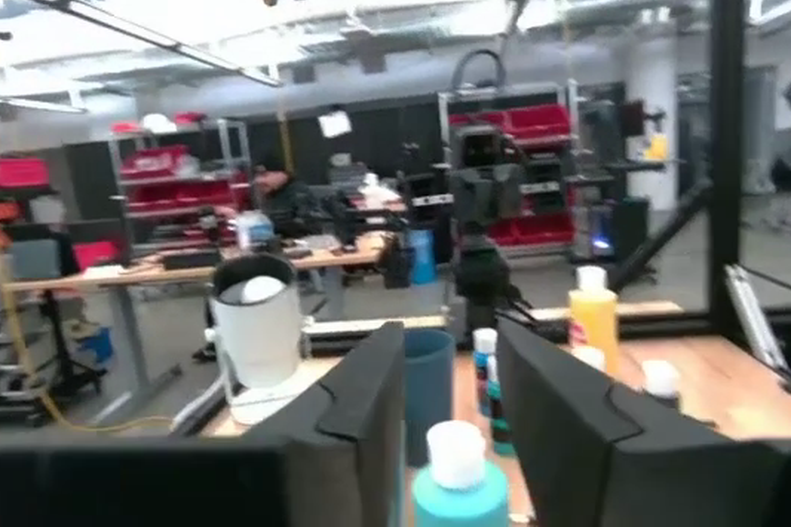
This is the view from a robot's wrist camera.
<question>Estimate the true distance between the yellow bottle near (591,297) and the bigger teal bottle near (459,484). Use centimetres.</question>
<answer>Around 34.8 cm</answer>
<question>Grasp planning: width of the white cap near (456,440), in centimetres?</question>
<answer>Around 2.8 cm</answer>
